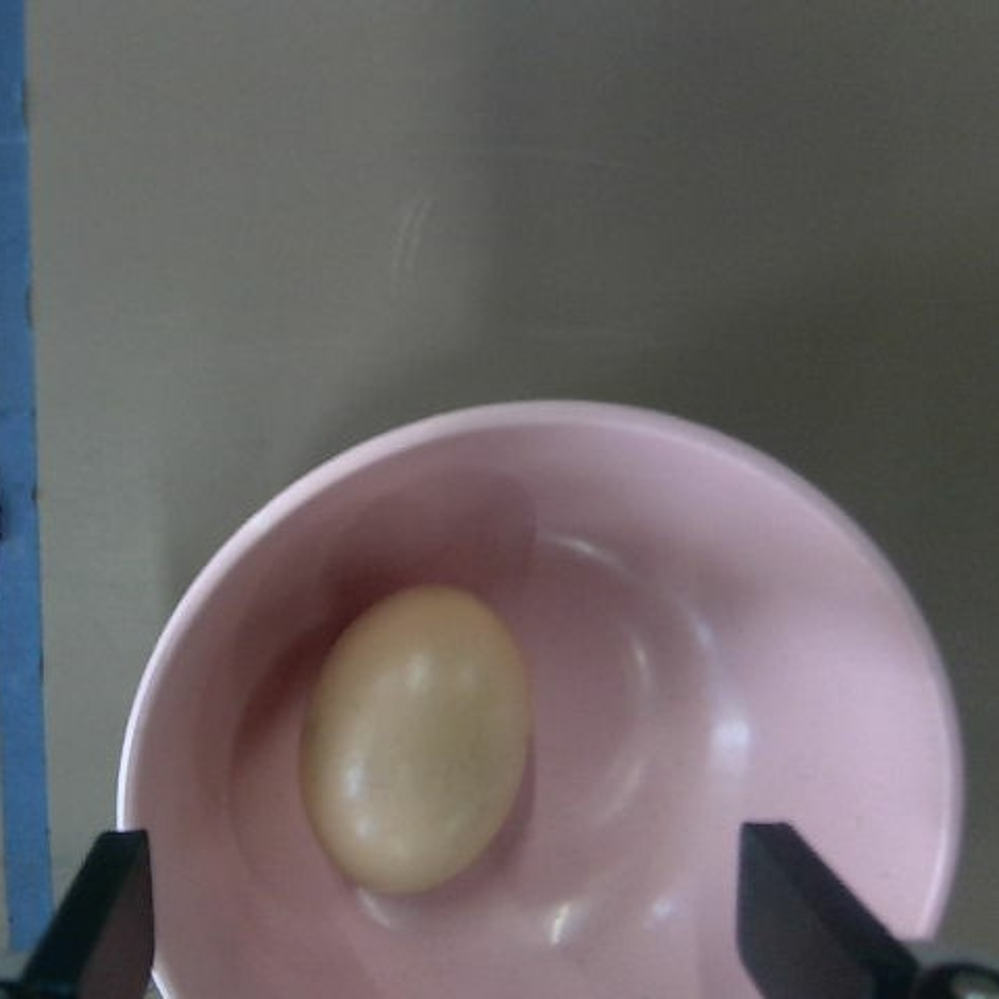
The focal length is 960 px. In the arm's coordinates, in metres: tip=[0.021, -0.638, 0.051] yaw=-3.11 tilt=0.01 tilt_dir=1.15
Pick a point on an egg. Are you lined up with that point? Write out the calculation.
Egg: at (419, 719)
Where the gripper would land: (430, 812)
Offset right in the image ≈ -0.001 m
Offset up in the image ≈ 0.016 m
Image right, in the arm's axes = (cos(yaw), sin(yaw)) = (cos(-3.11), sin(-3.11)) = (-1.000, -0.032)
Image up, in the arm's axes = (-sin(yaw), cos(yaw)) = (0.032, -1.000)
Move = offset right × image right + offset up × image up = -0.001 × (-1.000, -0.032) + 0.016 × (0.032, -1.000) = (0.002, -0.016) m
Goal = tip + move = (0.021, -0.638) + (0.002, -0.016) = (0.023, -0.654) m
Distance to move = √(0.002² + (-0.016)²) = 0.016 m
Lined up (within 0.02 m)? 0.016 < 0.02, so yes
